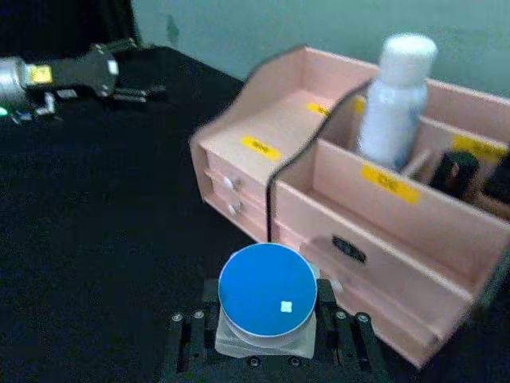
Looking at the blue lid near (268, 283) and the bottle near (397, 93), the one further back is the bottle.
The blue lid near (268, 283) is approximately 4.5 cm in width.
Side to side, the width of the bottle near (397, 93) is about 4.3 cm.
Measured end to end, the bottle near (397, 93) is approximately 10.0 cm.
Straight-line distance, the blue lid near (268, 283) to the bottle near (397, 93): 17.4 cm.
